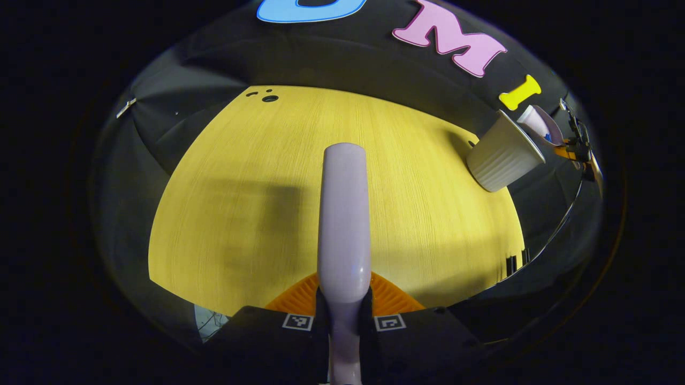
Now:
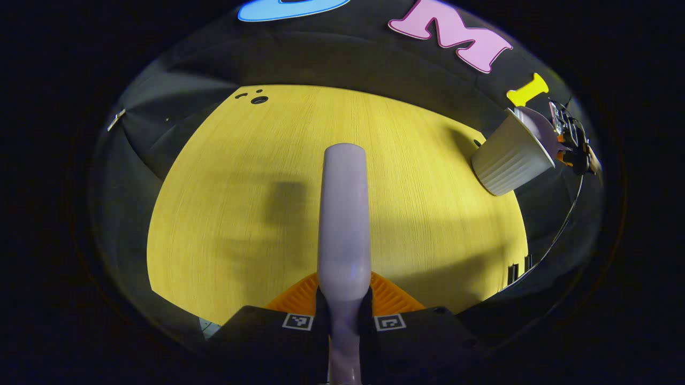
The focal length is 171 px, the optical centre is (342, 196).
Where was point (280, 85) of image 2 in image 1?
[289, 86]
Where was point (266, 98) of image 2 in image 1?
[276, 97]
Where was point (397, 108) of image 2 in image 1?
[397, 112]
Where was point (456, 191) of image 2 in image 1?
[453, 187]
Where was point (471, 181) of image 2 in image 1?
[467, 178]
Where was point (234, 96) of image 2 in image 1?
[245, 94]
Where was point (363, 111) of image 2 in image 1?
[366, 113]
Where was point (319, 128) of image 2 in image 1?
[327, 127]
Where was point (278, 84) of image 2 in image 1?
[287, 85]
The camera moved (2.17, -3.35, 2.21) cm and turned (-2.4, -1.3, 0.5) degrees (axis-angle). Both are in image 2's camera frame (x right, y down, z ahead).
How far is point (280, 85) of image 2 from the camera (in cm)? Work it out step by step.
Match in image 1: (289, 86)
Lens distortion: too large to triangulate
Estimated depth: about 45.4 cm
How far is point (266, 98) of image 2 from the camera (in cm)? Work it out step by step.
Match in image 1: (276, 97)
Lens distortion: too large to triangulate
Estimated depth: about 40.7 cm
